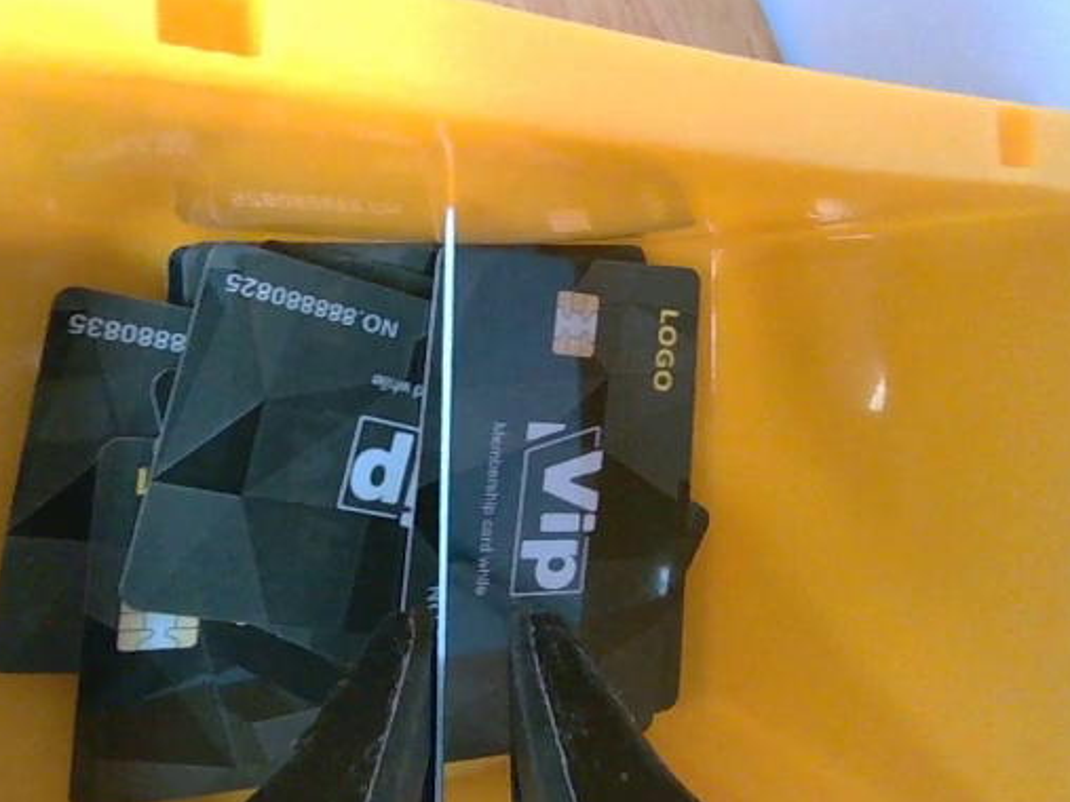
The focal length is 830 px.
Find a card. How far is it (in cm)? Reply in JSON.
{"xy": [108, 351], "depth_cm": 11.3}
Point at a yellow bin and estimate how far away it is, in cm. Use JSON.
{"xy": [43, 102], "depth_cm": 5.9}
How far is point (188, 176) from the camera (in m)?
0.087
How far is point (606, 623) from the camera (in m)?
0.149
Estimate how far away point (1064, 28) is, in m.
0.140
